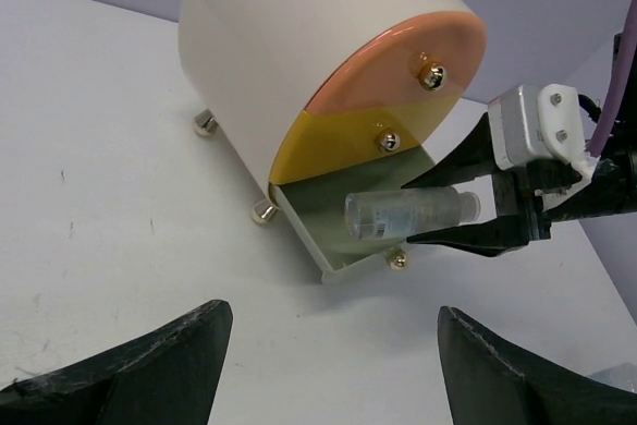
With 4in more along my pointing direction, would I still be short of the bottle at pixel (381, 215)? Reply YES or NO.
YES
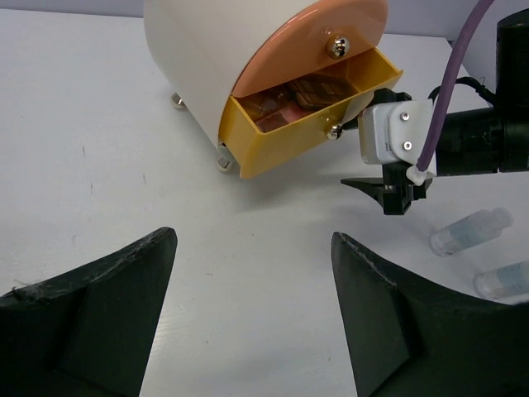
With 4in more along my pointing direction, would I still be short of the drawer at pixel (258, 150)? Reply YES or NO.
YES
